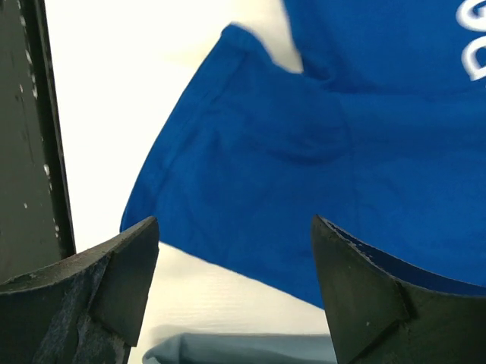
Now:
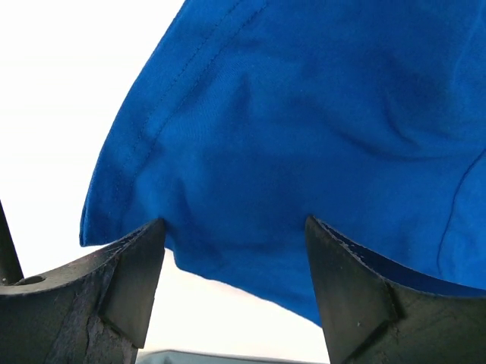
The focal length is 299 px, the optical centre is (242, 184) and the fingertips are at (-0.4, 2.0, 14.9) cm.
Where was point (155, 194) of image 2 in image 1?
[169, 206]
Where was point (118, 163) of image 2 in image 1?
[146, 184]
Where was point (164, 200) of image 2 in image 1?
[175, 208]
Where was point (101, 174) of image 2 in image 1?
[136, 191]
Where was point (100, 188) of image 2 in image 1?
[136, 201]
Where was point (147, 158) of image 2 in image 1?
[164, 181]
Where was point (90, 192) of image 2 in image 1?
[130, 204]
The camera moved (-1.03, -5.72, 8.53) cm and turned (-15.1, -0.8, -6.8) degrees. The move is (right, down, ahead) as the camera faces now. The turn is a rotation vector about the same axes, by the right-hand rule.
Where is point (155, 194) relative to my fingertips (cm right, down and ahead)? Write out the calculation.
Same point in image 1: (169, 206)
Lens distortion: small
Corrected for the turn = (169, 206) rotated by (15.1, 0.8, 6.8) degrees = (175, 118)
Shift in y = 118 - 194 = -76 px
Pixels from centre = 118 - 184 = -66 px
Depth = (focal length * move down - pixels from centre * move ahead) / shift = (299 * (-5.72) - (-66) * 8.53) / (-76) = (-1710.28 - (-562.98)) / (-76) = -1147.3 / (-76) = 15.1 cm
Right of the camera = (x - centre x) * depth / focal length = (155 - 242) * 15.1 / 299 = -4.4 cm
Down from the camera = (y - centre y) * depth / focal length = (194 - 184) * 15.1 / 299 = 0.5 cm
Offset = (right, down, depth) - fingertips = (-4.4, 0.5, 15.1) - (-0.4, 2.0, 14.9) = (-4.0, -1.5, 0.2) cm
Between the fingers? maybe
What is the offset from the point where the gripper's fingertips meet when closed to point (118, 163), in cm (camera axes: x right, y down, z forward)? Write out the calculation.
Same point in image 1: (146, 184)
Lens distortion: small
Corrected for the turn = (146, 184) rotated by (15.1, 0.8, 6.8) degrees = (152, 92)
Shift in y = 92 - 163 = -71 px
Pixels from centre = 92 - 184 = -92 px
Depth = (focal length * move down - pixels from centre * move ahead) / shift = (299 * (-5.72) - (-92) * 8.53) / (-71) = (-1710.28 - (-784.76)) / (-71) = -925.52 / (-71) = 13.0 cm
Right of the camera = (x - centre x) * depth / focal length = (118 - 242) * 13.0 / 299 = -5.4 cm
Down from the camera = (y - centre y) * depth / focal length = (163 - 184) * 13.0 / 299 = -0.9 cm
Offset = (right, down, depth) - fingertips = (-5.4, -0.9, 13.0) - (-0.4, 2.0, 14.9) = (-5.0, -2.9, -1.9) cm
Between the fingers? no
